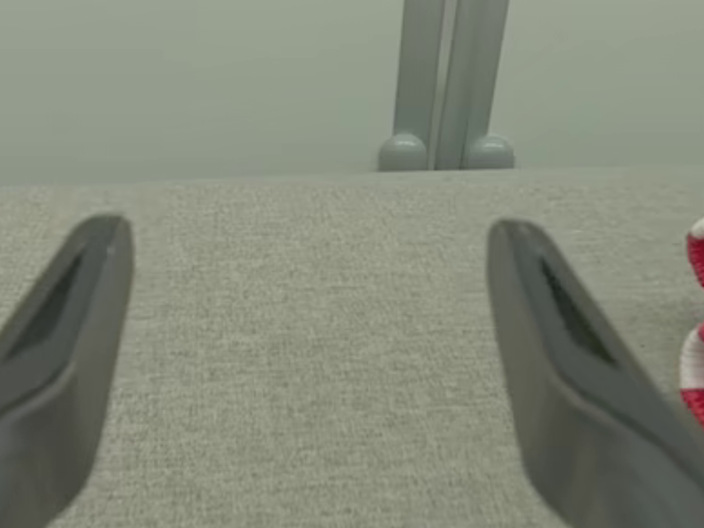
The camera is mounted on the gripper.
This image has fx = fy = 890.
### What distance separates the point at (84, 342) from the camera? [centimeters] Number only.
8.1

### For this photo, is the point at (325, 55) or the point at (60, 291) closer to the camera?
point at (60, 291)

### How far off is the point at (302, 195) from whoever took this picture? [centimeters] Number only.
38.1

